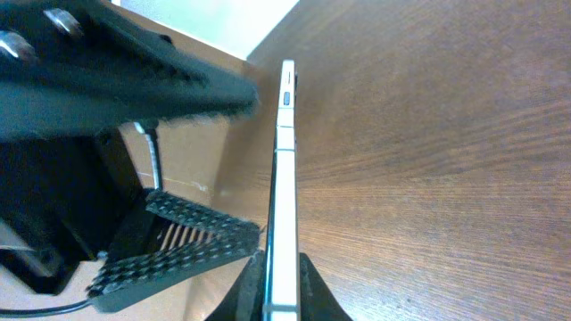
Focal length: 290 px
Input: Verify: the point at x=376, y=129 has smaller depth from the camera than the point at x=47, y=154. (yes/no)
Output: No
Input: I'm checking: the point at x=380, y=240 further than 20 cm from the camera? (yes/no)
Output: Yes
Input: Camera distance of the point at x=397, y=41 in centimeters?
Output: ~33 cm
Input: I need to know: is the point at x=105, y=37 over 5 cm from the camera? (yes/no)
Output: Yes
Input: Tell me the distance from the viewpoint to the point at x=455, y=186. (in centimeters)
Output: ~22 cm
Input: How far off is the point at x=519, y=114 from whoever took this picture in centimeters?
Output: ~20 cm
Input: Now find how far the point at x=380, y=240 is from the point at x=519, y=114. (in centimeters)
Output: ~15 cm
